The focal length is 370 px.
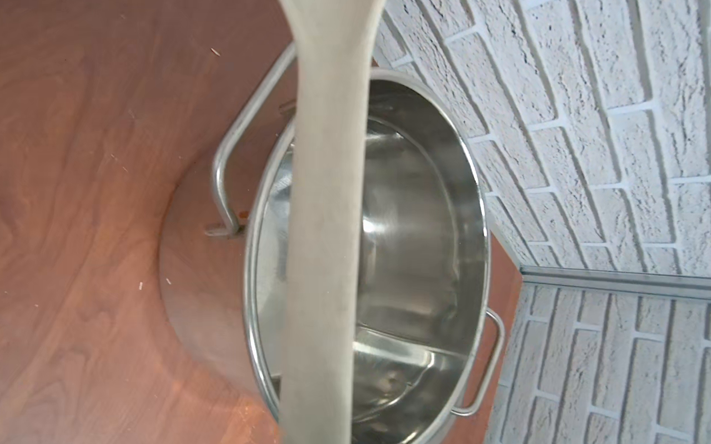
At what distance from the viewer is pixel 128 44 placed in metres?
0.289

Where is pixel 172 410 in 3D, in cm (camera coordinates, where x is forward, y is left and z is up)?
(31.0, 16.4, -15.8)

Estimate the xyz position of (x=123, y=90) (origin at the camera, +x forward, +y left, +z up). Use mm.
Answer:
(286, 186, 98)

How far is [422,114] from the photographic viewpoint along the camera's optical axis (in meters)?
0.320

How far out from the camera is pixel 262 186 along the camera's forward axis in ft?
0.618

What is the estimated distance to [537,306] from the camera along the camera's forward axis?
0.847 m

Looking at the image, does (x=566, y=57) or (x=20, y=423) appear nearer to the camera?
(x=20, y=423)

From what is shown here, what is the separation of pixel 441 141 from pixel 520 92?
241mm

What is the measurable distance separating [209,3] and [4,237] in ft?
0.814

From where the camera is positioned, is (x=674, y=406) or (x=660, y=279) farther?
(x=660, y=279)

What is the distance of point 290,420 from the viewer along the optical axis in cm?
7.1

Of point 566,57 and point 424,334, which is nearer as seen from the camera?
point 424,334

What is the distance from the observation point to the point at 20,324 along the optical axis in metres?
0.236

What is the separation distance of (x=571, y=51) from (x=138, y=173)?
47.0cm

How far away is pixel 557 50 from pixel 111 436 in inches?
22.65

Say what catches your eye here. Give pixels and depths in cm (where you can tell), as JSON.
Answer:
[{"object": "cream spoon", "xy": [326, 248]}, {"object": "pot", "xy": [424, 248], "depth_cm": 39.7}]

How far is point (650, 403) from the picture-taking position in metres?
0.672

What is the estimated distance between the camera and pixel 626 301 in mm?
767
